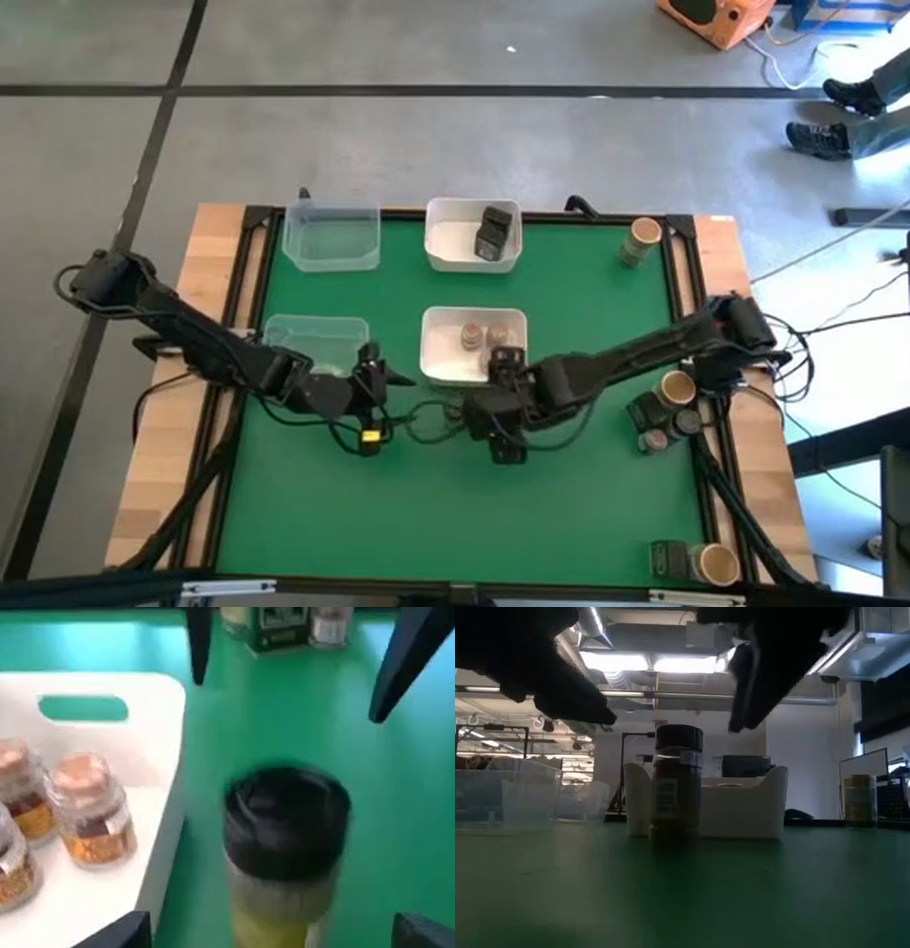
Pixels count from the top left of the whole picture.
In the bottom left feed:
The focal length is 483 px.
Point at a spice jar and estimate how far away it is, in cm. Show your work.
Location: (284, 883)
Opposite edges: (230, 879), (337, 884)
Apparent size = sqrt((337 - 230)^2 + (884 - 879)^2) = 107 px
True size: about 3.8 cm
Distance = focal length * true size / apparent size = 483 * 3.8 / 107 = 17.2 cm
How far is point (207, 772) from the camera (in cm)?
34.3
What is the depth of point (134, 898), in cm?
19.7
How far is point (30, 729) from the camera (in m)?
0.31
